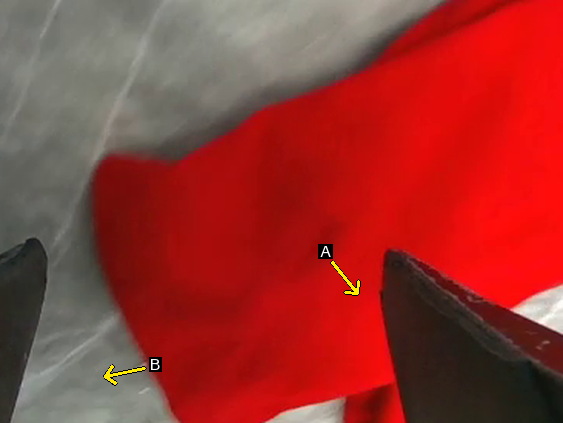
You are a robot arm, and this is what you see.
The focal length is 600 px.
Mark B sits 7.3 inches from the camera.
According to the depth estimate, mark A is 8.1 inches from the camera.
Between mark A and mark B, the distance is 3.4 inches.
